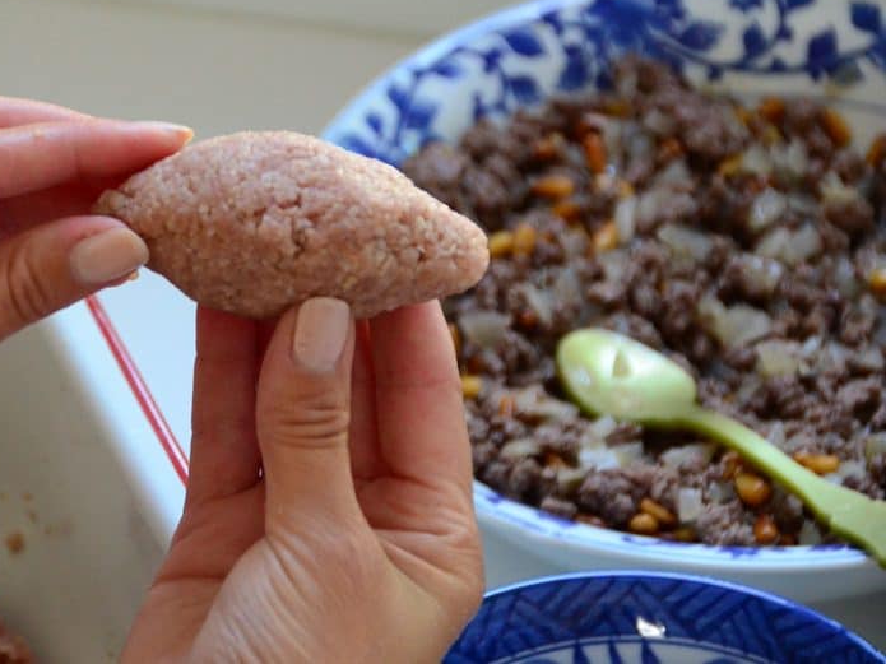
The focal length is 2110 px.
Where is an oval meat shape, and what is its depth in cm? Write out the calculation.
Pixel: (295, 226)
Endpoints: (100, 202), (487, 252)
Apparent size = sqrt((487 - 100)^2 + (252 - 202)^2) = 390 px
Real size: about 8.8 cm
Depth = focal length * real size / apparent size = 2110 * 8.8 / 390 = 47.6 cm
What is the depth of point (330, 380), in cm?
45.7
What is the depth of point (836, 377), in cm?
60.2
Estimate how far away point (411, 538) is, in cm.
48.7
